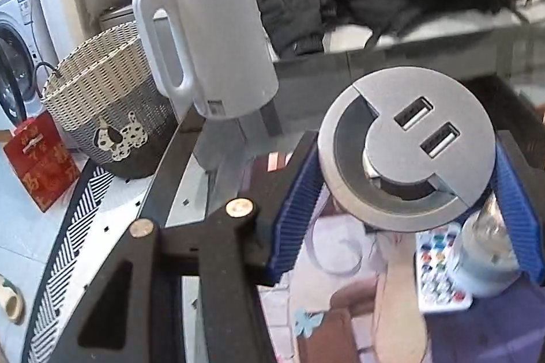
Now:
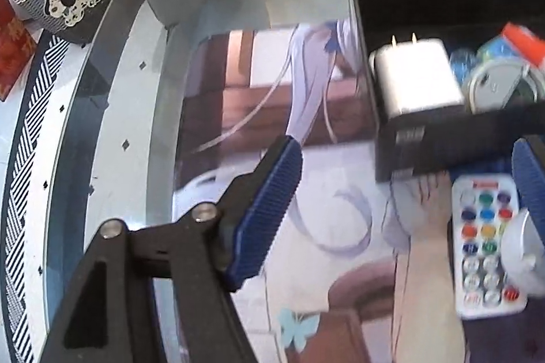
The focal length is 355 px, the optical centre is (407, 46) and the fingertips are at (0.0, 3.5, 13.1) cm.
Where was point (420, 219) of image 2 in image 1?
[394, 253]
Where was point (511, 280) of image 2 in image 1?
[458, 286]
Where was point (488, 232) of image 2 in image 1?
[440, 257]
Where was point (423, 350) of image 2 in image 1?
[395, 337]
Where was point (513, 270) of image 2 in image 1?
[460, 279]
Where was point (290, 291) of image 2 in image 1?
[305, 299]
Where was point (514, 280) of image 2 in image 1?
[461, 286]
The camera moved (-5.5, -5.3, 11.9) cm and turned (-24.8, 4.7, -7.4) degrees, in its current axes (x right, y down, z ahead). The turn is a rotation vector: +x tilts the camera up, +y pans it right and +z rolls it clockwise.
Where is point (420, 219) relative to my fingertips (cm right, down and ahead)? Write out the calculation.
Match in image 1: (394, 253)
Lens distortion: too large to triangulate
Depth: about 18.2 cm
Right of the camera: about 0.7 cm
Down from the camera: about 9.7 cm
From the fingertips = (right, down, depth) - fingertips = (0.7, 9.7, 18.2) - (0.0, 3.5, 13.1) = (0.7, 6.2, 5.1) cm
Is that point where the fingertips would close? no
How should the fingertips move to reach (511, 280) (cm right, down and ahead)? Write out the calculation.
Match in image 1: (458, 286)
Lens distortion: noticeable, but triangulation still works here
Corrected for the turn = (458, 286) rotated by (24.8, -4.7, 7.4) degrees = (405, 105)
Disparity in y = 105 - 280 = -175 px
Pixels from centre = 105 - 46 = 59 px
Depth = (focal length * move down - pixels from centre * move ahead) / disparity = (355 * (-5.3) - 59 * 11.9) / (-175) = (-1881.5 - 702.1) / (-175) = -2583.6 / (-175) = 14.8 cm
Right of the camera: about 5.3 cm
Down from the camera: about 12.1 cm
From the fingertips = (right, down, depth) - fingertips = (5.3, 12.1, 14.8) - (0.0, 3.5, 13.1) = (5.3, 8.6, 1.7) cm
Is that point where the fingertips would close? no
